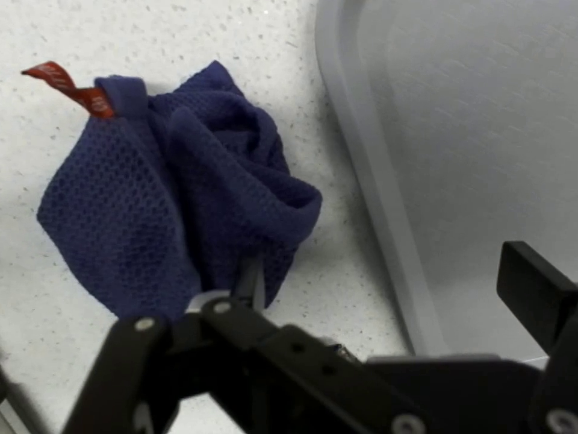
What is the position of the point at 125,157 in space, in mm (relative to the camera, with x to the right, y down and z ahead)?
(-71, -26, 193)

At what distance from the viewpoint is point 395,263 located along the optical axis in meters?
0.262

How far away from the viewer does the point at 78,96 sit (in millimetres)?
170

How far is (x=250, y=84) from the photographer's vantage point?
9.51 inches

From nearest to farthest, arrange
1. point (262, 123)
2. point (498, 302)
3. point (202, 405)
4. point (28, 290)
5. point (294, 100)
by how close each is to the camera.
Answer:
point (262, 123) → point (294, 100) → point (498, 302) → point (28, 290) → point (202, 405)

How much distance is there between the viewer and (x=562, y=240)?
25.9 centimetres

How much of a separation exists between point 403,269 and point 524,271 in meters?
0.121

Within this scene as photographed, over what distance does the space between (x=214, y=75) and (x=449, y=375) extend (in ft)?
0.641

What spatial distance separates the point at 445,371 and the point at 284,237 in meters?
0.112

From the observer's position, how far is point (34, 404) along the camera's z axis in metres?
0.377

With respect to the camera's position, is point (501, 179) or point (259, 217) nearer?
point (259, 217)

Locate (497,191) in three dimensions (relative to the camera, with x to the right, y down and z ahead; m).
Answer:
(0.120, -0.015, 0.251)

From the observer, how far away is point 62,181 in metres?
0.224

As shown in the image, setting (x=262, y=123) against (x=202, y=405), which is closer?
(x=262, y=123)

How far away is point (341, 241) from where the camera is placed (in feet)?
0.914

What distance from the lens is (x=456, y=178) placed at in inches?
9.83

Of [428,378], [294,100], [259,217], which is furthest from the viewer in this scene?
[294,100]

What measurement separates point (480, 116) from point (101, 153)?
0.192 meters

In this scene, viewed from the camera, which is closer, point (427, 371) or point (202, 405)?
point (427, 371)

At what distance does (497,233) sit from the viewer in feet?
0.859

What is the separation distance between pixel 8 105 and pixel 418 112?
0.237m

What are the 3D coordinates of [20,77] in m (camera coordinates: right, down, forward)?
(-0.154, -0.080, 0.254)

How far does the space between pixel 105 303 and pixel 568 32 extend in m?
0.275
